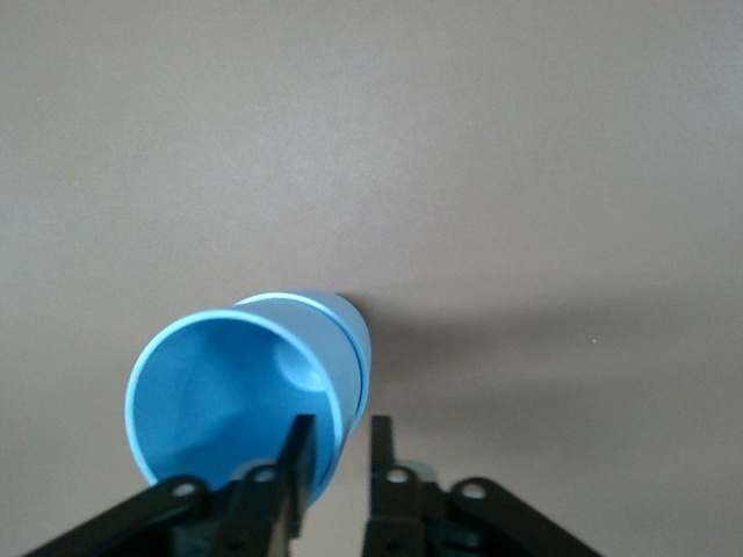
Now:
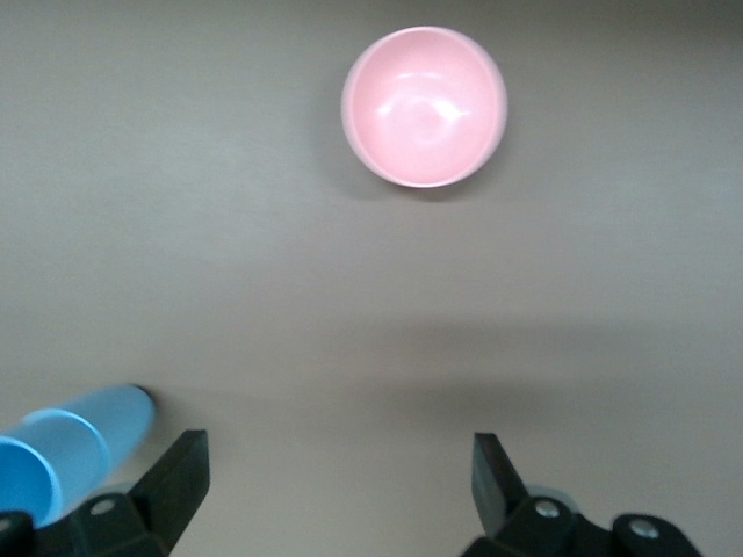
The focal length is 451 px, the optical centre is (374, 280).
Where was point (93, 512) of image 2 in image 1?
on the gripper
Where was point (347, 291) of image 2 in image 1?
[639, 70]
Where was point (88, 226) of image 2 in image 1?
[220, 61]
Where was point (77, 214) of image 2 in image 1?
[200, 46]
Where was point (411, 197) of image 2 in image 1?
out of view
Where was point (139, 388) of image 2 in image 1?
[339, 295]
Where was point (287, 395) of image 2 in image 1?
[565, 259]
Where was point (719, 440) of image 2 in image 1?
out of view
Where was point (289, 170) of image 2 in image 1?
out of view
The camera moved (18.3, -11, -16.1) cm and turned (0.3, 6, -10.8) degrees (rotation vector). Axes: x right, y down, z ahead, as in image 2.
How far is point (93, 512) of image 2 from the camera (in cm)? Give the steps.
In image 1: it moves with the camera, so can't triangulate
Estimated depth: about 10.3 cm
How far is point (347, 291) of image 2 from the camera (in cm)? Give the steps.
In image 1: (639, 70)
Lens distortion: small
Without the rotation = (639, 70) rotated by (-0.3, -6, 10.8) degrees = (610, 131)
Shift in x = 610 - 347 = 263 px
Pixels from centre = 610 - 374 = 236 px
Depth = (focal length * move right - pixels from centre * move ahead) / shift = (451 * 18.3 - 236 * (-16.1)) / 263 = (8253.3 - (-3799.6)) / 263 = 12052.9 / 263 = 45.8 cm
